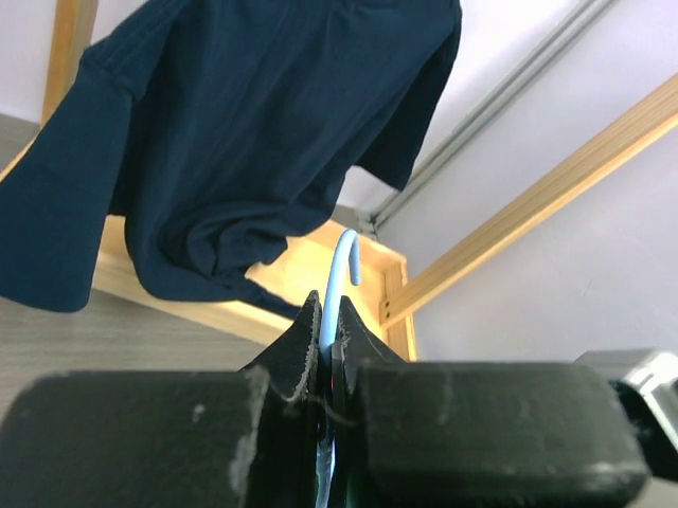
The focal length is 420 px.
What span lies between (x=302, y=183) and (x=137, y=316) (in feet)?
0.82

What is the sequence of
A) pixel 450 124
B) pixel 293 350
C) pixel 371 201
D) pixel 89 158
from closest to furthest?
pixel 293 350 < pixel 89 158 < pixel 450 124 < pixel 371 201

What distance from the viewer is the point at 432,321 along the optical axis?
78.3 centimetres

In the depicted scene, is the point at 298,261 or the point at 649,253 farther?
the point at 298,261

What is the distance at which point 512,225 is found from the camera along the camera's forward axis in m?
0.53

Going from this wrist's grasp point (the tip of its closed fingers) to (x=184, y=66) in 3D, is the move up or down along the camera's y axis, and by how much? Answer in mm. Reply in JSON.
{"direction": "up", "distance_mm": 129}

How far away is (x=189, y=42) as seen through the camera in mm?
231

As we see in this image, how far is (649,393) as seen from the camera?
0.14 m

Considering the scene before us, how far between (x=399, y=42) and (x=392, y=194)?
48.2 cm

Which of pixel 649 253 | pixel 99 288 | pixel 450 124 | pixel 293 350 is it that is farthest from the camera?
pixel 450 124

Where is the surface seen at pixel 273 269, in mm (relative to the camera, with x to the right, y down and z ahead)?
(-101, 20, 639)

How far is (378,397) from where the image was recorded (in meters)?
0.03

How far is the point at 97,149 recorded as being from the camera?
240 mm

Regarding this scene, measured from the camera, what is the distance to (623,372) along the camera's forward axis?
0.495ft

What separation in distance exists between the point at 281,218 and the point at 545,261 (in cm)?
40.0

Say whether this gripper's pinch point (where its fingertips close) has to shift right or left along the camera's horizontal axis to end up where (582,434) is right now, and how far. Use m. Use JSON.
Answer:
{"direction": "right", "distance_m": 0.022}

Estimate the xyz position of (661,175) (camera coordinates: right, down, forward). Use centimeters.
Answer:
(41.0, -10.3, 52.3)

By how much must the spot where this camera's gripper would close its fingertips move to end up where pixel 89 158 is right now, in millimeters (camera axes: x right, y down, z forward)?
(-143, -76, 91)

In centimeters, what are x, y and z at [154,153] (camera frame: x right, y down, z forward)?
(-12.8, -7.1, 28.5)

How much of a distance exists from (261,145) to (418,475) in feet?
1.42

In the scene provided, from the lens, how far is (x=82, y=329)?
438mm

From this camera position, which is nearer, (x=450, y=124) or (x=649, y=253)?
(x=649, y=253)

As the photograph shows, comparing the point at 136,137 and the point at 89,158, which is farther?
the point at 136,137

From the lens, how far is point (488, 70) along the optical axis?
67.9cm

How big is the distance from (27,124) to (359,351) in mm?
646

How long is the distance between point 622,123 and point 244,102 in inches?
15.79

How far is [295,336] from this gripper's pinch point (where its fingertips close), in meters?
0.04
